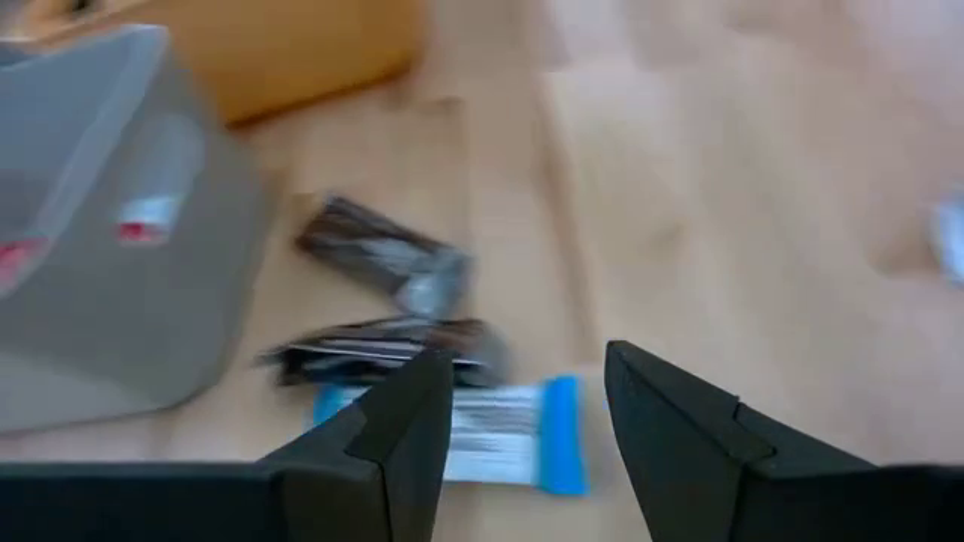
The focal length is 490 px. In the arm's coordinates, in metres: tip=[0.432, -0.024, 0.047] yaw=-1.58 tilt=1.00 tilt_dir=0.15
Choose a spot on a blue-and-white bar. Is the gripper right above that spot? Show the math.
Blue-and-white bar: pixel (505, 437)
Where the gripper would land: (556, 422)
Error right in the picture ≈ -0.015 m
Error up in the picture ≈ -0.003 m
Picture right, in the arm's axes = (cos(yaw), sin(yaw)) = (cos(-1.58), sin(-1.58)) = (-0.009, -1.000)
Picture up, in the arm's axes = (-sin(yaw), cos(yaw)) = (1.000, -0.009)
Move = error right × picture right + error up × picture up = -0.015 × (-0.009, -1.000) + (-0.003) × (1.000, -0.009) = (-0.003, 0.015) m
New position = tip + move = (0.432, -0.024) + (-0.003, 0.015) = (0.429, -0.009) m
Length of the move = √((-0.003)² + 0.015²) = 0.015 m
Lined up (within 0.02 m)? 0.015 < 0.02, so yes
